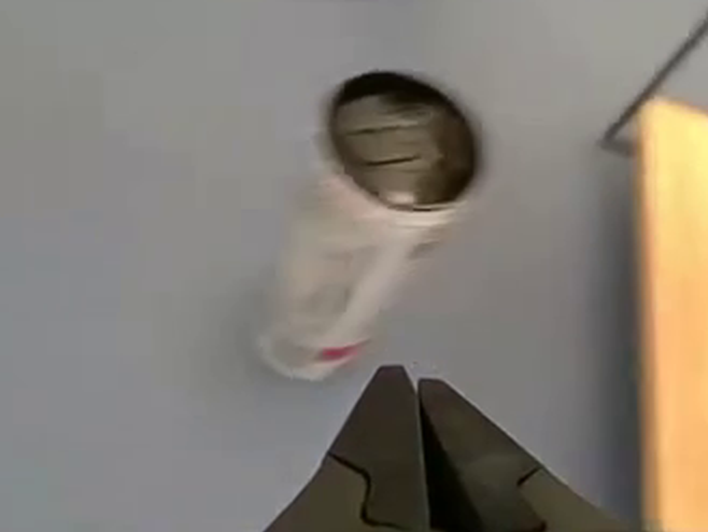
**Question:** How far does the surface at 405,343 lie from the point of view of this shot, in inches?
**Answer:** 14.6 in

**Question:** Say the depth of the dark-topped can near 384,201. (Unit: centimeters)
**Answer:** 21.2 cm

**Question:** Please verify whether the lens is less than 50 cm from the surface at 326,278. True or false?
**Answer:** true

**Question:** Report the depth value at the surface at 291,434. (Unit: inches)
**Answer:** 13.0 in

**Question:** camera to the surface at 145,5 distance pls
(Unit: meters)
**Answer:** 0.435 m

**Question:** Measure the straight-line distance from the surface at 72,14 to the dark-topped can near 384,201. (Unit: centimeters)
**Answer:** 29.8 cm

